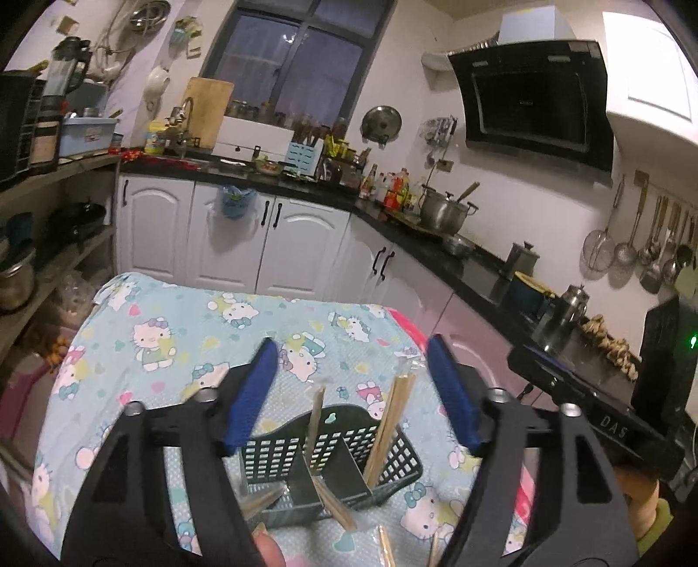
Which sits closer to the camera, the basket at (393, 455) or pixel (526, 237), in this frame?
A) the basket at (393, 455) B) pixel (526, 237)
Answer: A
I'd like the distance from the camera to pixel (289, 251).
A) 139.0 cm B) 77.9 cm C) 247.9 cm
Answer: A
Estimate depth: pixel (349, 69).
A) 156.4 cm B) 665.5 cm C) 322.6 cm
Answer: A
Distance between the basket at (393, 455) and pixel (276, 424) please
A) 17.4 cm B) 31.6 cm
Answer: A
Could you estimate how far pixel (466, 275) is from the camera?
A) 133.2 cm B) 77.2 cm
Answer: B
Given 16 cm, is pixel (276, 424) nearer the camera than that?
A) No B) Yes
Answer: A
